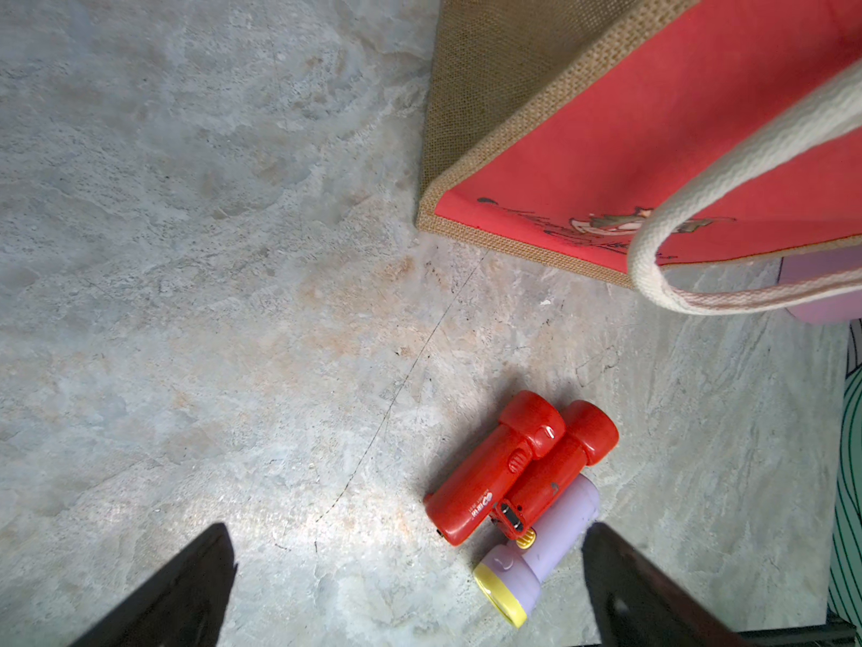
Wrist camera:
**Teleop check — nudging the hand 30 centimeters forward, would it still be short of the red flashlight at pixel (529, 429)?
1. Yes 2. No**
2

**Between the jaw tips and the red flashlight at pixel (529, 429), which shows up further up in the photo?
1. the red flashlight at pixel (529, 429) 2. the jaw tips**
1

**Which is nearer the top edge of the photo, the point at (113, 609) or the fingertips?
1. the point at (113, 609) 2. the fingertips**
2

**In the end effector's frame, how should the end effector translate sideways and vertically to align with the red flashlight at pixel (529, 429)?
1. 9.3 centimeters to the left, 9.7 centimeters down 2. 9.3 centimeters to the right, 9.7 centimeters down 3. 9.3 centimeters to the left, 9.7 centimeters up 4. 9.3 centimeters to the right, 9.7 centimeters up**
2

